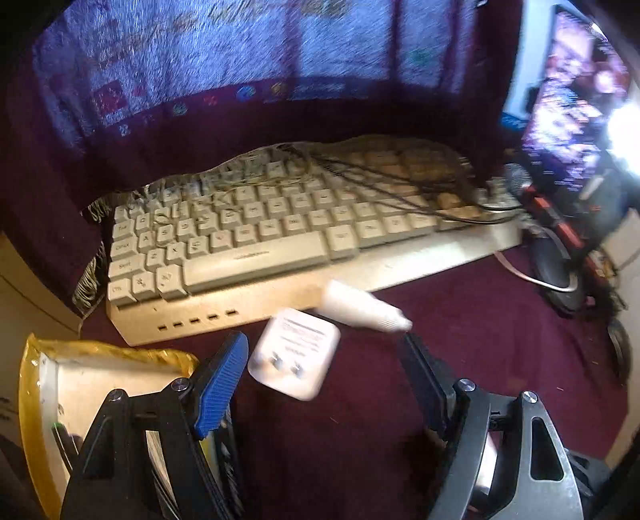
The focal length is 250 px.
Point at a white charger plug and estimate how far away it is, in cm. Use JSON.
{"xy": [294, 352], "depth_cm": 13.3}
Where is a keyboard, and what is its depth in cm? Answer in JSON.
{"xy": [279, 239], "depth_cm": 17.2}
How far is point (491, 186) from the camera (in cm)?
19.4
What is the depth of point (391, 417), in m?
0.134
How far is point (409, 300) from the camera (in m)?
0.180
